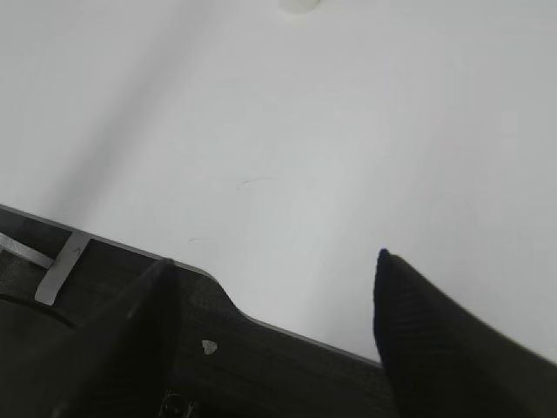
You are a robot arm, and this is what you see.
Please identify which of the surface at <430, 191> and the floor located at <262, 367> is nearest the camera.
Pretty sure it's the surface at <430, 191>.
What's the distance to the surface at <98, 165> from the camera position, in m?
Close to 0.439 m.
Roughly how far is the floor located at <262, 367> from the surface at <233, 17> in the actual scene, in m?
Best guess: 0.771 m.
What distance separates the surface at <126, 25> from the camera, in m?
0.545 m.
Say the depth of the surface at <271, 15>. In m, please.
0.532 m, roughly.
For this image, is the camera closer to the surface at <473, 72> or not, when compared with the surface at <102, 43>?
Yes
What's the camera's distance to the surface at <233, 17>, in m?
Roughly 0.535 m.
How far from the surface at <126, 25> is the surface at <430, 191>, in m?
About 0.422 m, straight-line.
